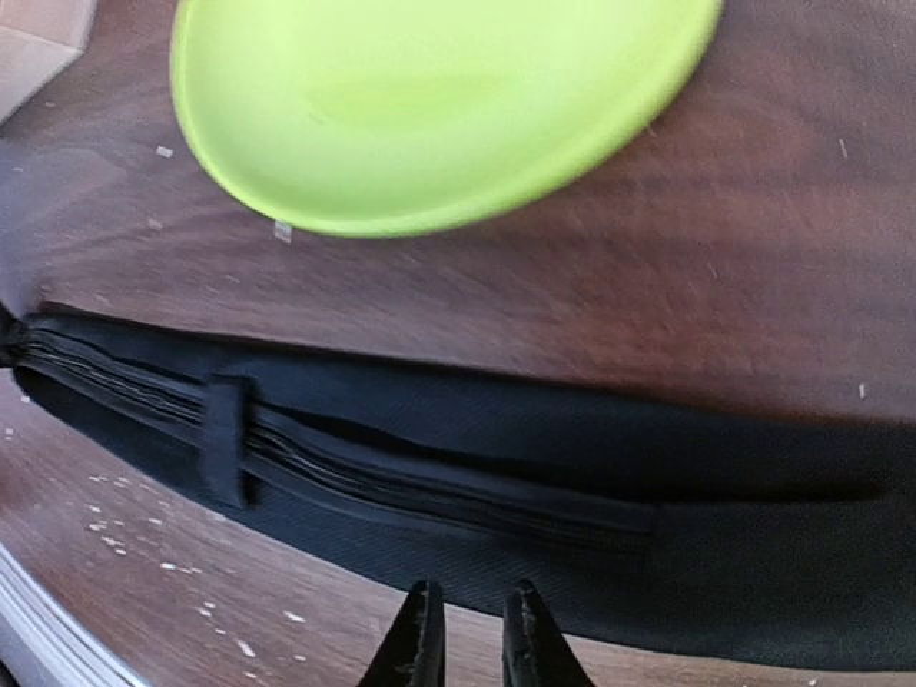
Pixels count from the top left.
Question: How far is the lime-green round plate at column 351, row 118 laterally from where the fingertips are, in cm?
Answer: Around 3.1 cm left.

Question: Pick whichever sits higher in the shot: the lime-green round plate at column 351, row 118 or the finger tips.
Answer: The lime-green round plate at column 351, row 118 is higher in the shot.

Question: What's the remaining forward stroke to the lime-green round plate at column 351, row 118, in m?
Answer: 0.062 m in the pointing direction.

